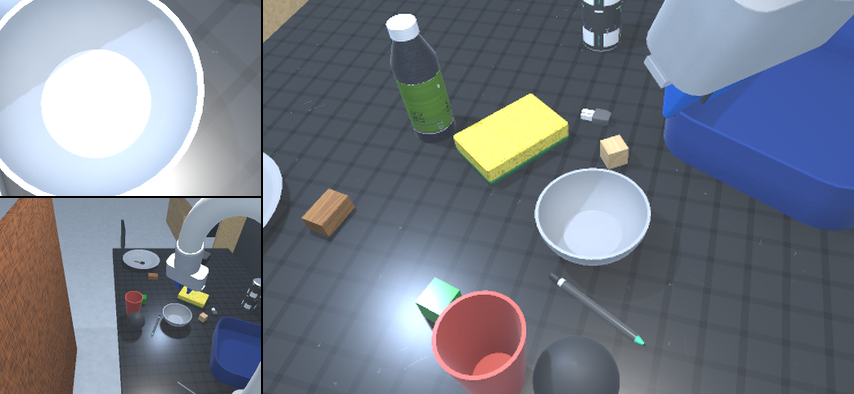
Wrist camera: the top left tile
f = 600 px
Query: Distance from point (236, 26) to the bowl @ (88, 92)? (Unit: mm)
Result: 88
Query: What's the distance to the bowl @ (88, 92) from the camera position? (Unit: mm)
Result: 319
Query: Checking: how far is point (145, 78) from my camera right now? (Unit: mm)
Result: 319
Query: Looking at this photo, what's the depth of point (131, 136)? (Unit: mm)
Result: 313
